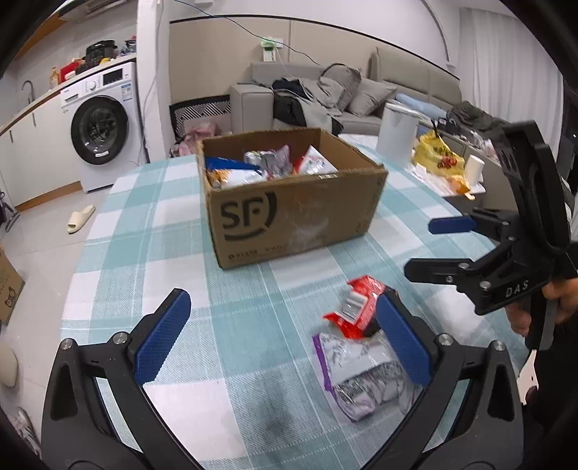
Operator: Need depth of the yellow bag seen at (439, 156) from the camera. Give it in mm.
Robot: 716 mm.
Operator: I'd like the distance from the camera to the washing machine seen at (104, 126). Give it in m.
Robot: 1.070 m.
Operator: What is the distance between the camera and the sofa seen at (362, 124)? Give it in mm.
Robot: 1402 mm.
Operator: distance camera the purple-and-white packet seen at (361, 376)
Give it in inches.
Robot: 5.0 in.
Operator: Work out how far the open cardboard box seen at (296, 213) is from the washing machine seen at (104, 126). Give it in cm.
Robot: 167.6 cm.
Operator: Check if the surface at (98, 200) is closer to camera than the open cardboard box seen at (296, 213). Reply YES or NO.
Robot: NO.
